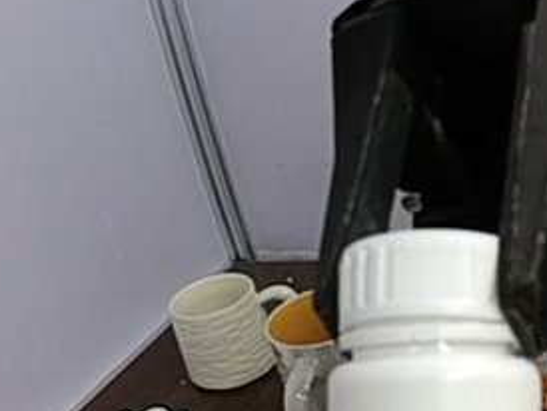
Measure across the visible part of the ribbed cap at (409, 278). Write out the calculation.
True size ≈ 2.3 cm
Edge pixels: (340, 281), (496, 275)
Size in the image = √((496 − 340)² + (281 − 275)²) = 156 px
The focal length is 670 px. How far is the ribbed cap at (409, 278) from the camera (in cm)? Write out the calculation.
Distance = focal length × true size ÷ size in the image = 670 × 2.3 ÷ 156 = 9.9 cm
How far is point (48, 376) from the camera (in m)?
0.65
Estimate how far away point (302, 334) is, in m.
0.51
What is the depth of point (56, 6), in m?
0.72
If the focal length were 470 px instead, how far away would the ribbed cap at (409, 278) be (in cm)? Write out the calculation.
Distance = focal length × true size ÷ size in the image = 470 × 2.3 ÷ 156 = 6.9 cm
